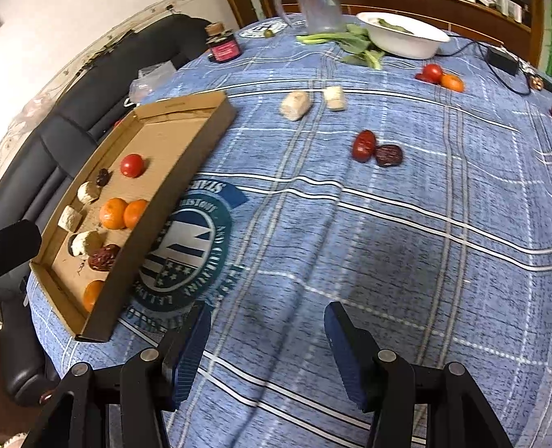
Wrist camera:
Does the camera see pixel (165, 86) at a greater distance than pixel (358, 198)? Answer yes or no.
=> yes
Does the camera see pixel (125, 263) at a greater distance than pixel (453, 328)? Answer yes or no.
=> yes
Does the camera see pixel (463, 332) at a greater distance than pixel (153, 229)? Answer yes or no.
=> no
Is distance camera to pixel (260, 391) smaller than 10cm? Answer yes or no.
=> no
